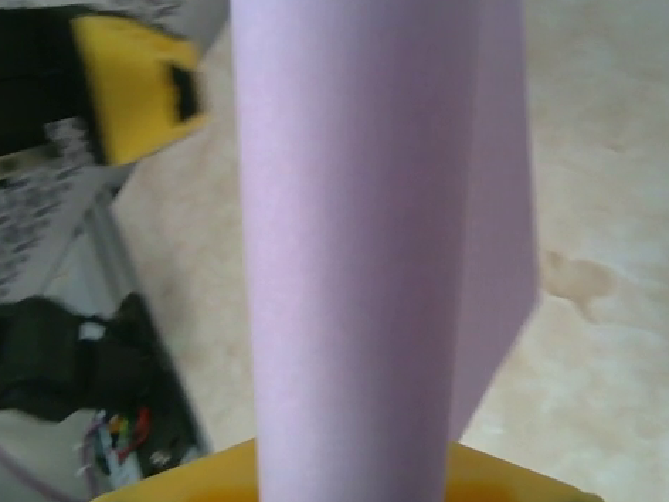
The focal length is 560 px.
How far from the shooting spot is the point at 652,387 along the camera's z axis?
25.6cm

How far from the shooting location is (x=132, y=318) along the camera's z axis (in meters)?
0.57

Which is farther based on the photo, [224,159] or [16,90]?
[224,159]

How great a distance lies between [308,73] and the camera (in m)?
0.04

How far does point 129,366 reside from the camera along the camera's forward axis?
496 mm

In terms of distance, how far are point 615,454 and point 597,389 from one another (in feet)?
0.10

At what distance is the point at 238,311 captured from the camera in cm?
47.4

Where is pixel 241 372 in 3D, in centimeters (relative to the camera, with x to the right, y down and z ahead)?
(-7.4, 9.7, 44.9)

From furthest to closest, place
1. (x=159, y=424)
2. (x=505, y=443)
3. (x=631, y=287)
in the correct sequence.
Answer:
(x=159, y=424) > (x=505, y=443) > (x=631, y=287)

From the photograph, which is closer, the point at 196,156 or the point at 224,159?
the point at 224,159

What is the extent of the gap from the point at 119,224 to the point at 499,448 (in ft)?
1.74

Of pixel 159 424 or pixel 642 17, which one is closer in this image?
pixel 642 17

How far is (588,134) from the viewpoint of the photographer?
31.1cm

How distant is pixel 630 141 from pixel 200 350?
1.222 ft

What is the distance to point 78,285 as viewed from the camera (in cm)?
69.8

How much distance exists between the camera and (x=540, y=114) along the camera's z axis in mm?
334

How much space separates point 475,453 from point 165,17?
2.254 feet

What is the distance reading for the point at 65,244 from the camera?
2.467 ft

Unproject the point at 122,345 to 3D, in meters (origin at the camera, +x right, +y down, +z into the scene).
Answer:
(-0.191, 0.085, 0.506)

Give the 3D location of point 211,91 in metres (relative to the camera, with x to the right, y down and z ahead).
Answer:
(-0.136, -0.177, 0.617)

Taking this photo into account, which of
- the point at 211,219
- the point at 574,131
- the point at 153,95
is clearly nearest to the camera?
the point at 153,95

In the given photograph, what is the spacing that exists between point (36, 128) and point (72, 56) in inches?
1.27
